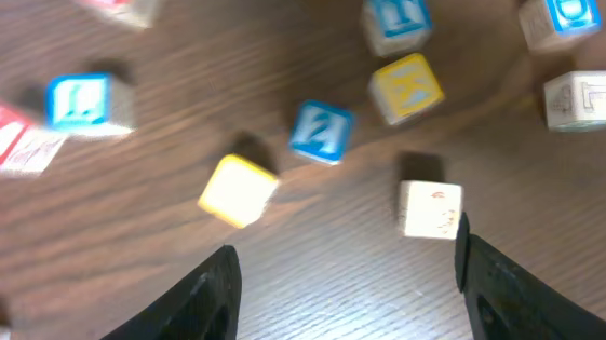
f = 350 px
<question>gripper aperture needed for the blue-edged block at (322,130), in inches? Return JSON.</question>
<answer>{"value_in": 1.2}</answer>
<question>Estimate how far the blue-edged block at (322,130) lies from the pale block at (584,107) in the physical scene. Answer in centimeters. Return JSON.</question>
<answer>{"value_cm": 15.7}</answer>
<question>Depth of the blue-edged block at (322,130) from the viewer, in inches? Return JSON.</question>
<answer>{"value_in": 7.8}</answer>
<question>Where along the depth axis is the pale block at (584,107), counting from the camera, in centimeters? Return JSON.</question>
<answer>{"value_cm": 20.7}</answer>
